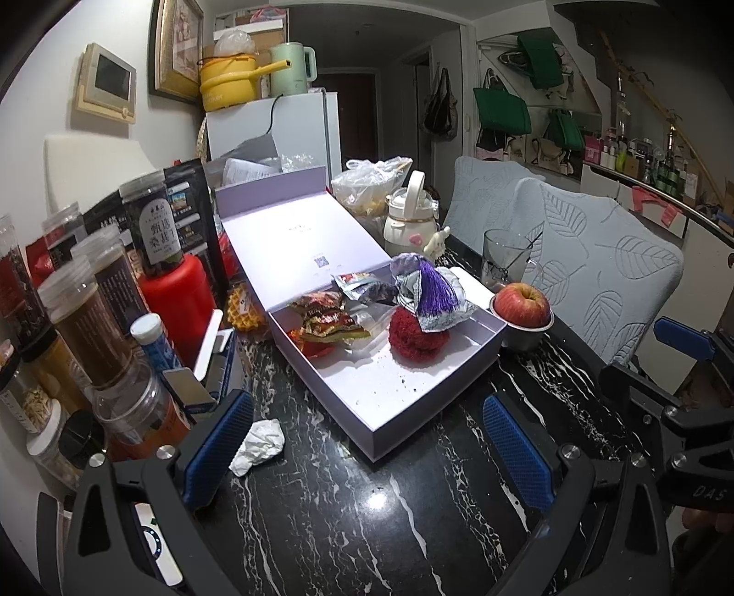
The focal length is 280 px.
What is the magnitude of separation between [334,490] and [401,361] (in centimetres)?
18.3

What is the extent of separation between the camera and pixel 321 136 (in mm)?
931

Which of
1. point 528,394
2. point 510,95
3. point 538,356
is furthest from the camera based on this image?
point 510,95

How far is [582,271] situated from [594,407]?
1.057 ft

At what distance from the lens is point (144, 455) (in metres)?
0.179

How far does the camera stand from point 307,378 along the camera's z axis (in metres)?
0.317

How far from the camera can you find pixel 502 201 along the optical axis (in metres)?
0.808

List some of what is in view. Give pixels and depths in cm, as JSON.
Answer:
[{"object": "purple tassel", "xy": [434, 288], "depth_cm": 33.4}, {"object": "crumpled white tissue", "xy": [258, 444], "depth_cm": 24.4}, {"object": "red fluffy ball", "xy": [415, 342], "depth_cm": 33.1}, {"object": "open lilac box", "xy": [362, 380], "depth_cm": 33.1}, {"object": "red canister", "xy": [176, 298], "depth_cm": 26.6}]

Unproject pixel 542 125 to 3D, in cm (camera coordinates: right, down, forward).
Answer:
(152.4, -159.0, 167.9)

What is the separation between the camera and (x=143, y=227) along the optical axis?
222 mm

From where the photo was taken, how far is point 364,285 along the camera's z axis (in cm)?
39.3

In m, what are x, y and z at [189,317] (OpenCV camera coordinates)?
(-0.206, 0.009, 0.283)

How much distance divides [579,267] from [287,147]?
1.020 metres

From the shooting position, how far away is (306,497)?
0.216 metres

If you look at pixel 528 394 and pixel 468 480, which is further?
pixel 528 394

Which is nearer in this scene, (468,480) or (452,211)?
(468,480)

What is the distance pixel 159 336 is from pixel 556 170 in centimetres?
279.2

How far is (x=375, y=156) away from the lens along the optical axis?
3.571m
